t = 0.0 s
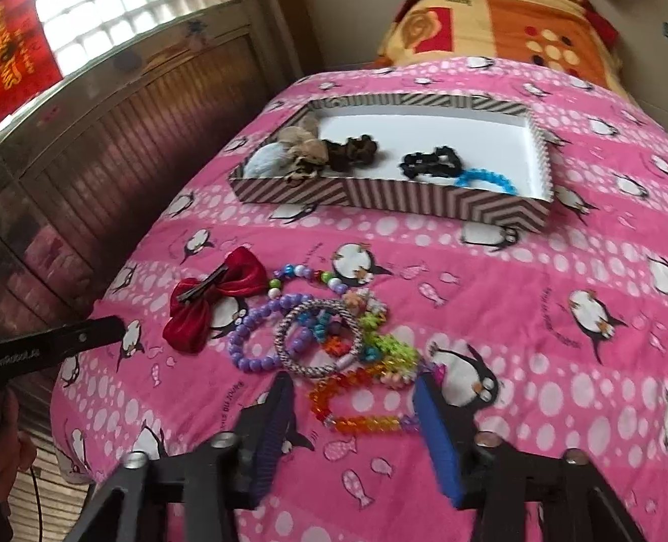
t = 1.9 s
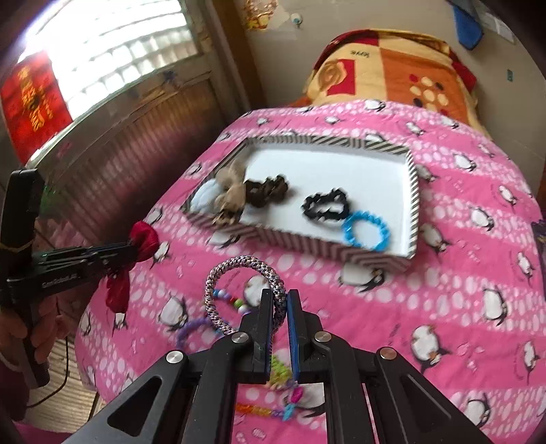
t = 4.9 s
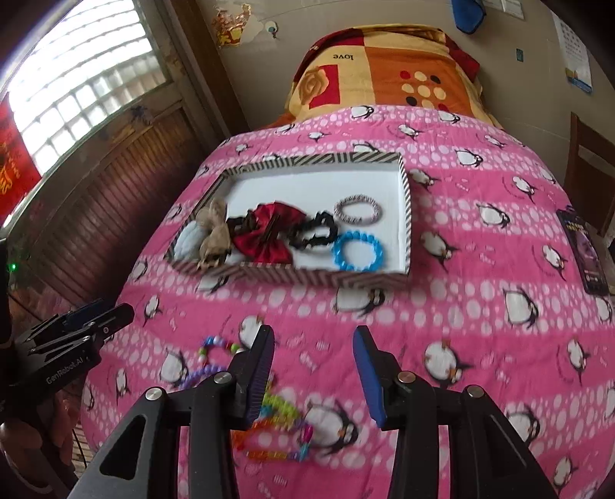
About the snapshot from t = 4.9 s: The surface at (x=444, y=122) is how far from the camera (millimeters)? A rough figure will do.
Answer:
approximately 358 millimeters
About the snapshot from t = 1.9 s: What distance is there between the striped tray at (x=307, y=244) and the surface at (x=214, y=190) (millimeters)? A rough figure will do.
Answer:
approximately 167 millimeters
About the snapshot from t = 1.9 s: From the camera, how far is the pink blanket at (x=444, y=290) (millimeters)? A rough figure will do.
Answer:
approximately 172 millimeters
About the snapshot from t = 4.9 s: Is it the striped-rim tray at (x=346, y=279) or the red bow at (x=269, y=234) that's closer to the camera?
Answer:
the striped-rim tray
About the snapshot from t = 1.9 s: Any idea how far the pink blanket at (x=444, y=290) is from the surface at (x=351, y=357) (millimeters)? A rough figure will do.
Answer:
approximately 197 millimeters
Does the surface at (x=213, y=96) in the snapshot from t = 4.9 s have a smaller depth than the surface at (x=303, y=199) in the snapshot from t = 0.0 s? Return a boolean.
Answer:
false
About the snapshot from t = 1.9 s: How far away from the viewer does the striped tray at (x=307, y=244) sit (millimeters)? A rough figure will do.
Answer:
approximately 229 millimeters
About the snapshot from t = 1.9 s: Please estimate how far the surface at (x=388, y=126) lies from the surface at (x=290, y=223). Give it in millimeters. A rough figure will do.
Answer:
approximately 317 millimeters
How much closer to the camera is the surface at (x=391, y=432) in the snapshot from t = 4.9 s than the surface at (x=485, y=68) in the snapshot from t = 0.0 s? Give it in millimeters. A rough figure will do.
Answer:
260 millimeters
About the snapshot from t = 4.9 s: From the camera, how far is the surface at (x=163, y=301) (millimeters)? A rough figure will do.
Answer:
approximately 302 millimeters
